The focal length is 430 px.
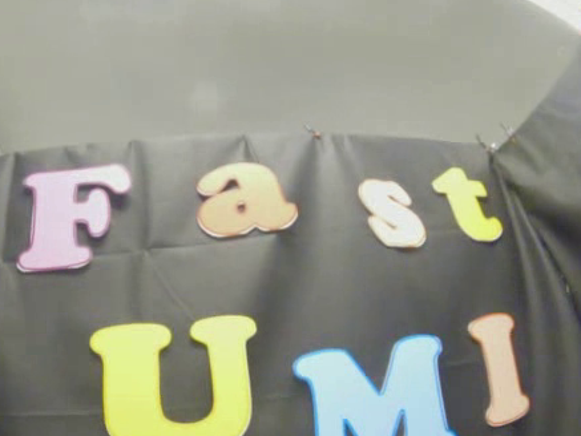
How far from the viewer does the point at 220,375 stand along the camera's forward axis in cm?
79.1

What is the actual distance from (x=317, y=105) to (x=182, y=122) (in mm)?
1113

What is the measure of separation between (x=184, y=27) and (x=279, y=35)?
0.648m

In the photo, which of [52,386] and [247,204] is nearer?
[52,386]

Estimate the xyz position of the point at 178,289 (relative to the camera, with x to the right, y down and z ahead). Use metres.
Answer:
(-0.248, 0.180, 0.909)

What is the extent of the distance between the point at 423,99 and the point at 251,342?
3063mm

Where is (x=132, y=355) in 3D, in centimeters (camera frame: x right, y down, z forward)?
(-31.2, 31.7, 77.0)

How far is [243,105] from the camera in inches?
129.40

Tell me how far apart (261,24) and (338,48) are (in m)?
0.566

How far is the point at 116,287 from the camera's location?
0.876 metres

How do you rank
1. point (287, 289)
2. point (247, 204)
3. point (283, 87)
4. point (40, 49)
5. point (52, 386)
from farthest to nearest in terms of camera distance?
point (283, 87), point (40, 49), point (247, 204), point (287, 289), point (52, 386)

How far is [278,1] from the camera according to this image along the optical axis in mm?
2552

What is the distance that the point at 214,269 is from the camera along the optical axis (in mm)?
965

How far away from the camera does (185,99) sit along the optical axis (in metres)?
3.189

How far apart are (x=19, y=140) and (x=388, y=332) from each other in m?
3.642

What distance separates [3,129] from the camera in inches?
121.18

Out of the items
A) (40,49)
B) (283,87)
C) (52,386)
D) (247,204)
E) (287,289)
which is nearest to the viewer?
(52,386)

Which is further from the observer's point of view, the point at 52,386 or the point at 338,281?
the point at 338,281

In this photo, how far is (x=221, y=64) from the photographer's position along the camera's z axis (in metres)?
2.952

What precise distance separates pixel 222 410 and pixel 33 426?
39.4 cm

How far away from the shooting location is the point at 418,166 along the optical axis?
1389 millimetres

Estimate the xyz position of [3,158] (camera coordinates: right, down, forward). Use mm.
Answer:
(-848, -250, 1084)

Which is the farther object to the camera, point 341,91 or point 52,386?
point 341,91
